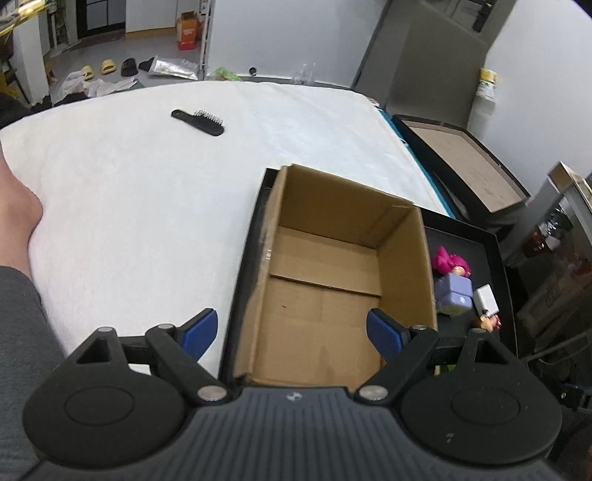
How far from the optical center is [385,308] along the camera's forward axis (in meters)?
0.304

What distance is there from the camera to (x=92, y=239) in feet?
0.947

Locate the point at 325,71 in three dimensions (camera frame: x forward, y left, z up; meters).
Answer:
(1.426, -0.190, 1.067)

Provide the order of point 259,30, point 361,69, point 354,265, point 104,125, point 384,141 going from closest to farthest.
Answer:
1. point 354,265
2. point 104,125
3. point 384,141
4. point 259,30
5. point 361,69

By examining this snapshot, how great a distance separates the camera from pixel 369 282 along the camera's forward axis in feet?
1.079

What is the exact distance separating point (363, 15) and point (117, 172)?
1.571 m

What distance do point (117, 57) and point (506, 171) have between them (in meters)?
2.520

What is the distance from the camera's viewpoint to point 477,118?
0.786 m

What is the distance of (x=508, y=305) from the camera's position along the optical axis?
346 millimetres

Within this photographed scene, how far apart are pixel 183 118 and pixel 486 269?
620mm

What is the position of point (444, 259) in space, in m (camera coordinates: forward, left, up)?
(0.353, -0.214, -0.017)

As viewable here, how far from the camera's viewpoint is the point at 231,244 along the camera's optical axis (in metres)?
0.332

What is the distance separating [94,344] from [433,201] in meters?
0.522

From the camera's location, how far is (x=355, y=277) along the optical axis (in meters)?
0.328

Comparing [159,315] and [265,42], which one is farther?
[265,42]

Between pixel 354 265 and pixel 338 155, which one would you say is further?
pixel 338 155

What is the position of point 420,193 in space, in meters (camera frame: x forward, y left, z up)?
(0.468, -0.235, 0.100)

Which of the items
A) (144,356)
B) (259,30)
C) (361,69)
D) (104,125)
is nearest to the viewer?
(144,356)

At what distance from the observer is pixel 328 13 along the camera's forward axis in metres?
1.097

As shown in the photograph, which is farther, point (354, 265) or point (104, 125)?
point (104, 125)

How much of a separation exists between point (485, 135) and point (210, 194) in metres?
0.985

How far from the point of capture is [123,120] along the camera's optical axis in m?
0.422

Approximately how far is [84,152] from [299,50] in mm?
1381
